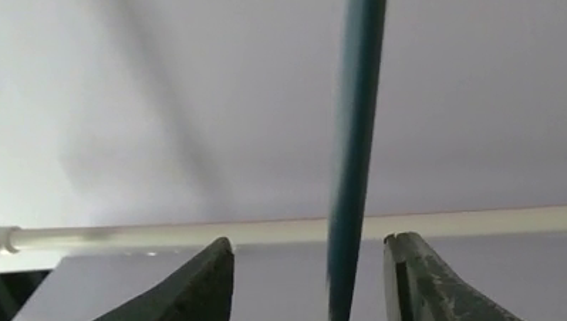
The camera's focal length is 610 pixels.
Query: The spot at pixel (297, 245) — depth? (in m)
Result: approximately 0.77 m
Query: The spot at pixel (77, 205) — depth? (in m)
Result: approximately 0.83 m
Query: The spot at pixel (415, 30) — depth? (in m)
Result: approximately 0.60 m
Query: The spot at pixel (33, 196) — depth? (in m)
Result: approximately 0.85 m
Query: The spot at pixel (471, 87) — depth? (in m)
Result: approximately 0.62 m
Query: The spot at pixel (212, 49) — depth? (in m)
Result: approximately 0.65 m
